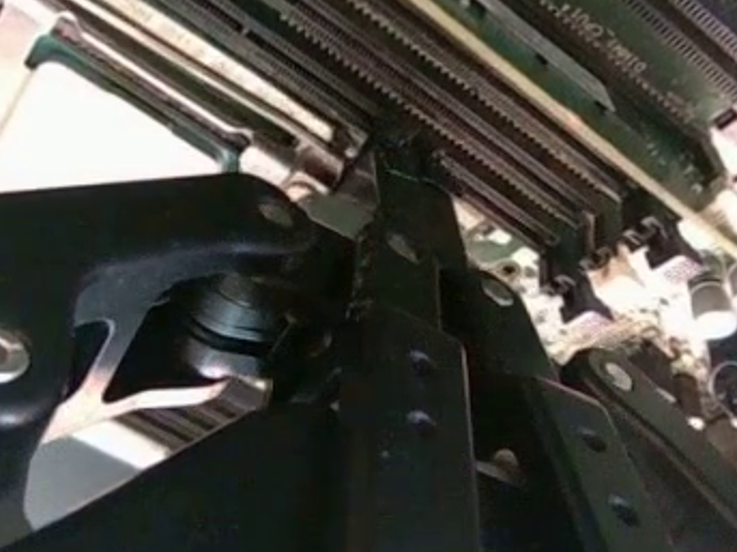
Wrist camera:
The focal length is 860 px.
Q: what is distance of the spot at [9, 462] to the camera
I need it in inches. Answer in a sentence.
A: In camera coordinates, the spot at [9, 462] has a depth of 3 inches.
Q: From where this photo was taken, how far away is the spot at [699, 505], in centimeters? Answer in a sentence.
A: The distance between the lens and the spot at [699, 505] is 10 centimeters.
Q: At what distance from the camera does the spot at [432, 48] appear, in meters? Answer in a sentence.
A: The z-distance from the camera to the spot at [432, 48] is 0.14 meters.
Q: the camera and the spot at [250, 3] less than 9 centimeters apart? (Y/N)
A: N.
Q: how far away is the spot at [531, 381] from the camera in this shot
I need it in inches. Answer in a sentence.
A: The spot at [531, 381] appears at a camera distance of 4 inches.
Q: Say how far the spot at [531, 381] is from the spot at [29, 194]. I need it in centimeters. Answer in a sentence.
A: The segment joining the spot at [531, 381] and the spot at [29, 194] has a length of 6 centimeters.
